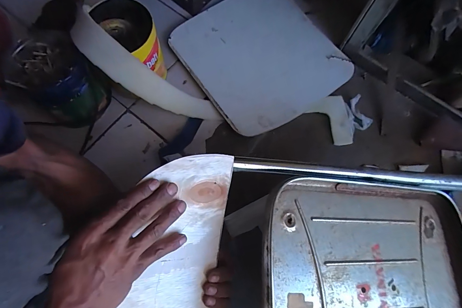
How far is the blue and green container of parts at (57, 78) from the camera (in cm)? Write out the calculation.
Endpoints: (18, 42), (104, 111)
Real size ≈ 24.7 cm
Size in pixels = √((104 - 18)² + (111 - 42)²) = 110 px
Focal length ≈ 260 px
Distance = focal length · real size / size in pixels = 260 · 24.7 / 110 = 58.4 cm
